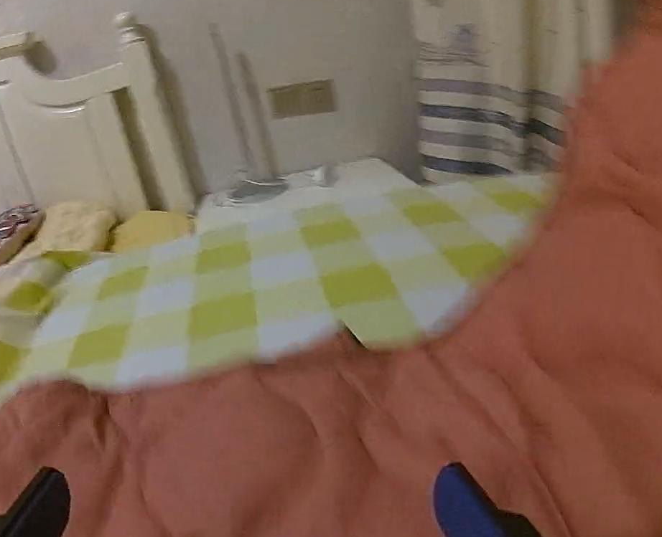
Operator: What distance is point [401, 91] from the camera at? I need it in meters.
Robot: 1.19 meters
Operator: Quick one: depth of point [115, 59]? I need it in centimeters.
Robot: 98 centimeters
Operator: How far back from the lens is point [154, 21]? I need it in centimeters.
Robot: 97 centimeters
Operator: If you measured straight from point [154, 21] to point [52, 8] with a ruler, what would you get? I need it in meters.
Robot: 0.29 meters
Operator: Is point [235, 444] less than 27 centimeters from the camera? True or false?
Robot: True
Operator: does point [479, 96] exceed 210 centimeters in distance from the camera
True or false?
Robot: False
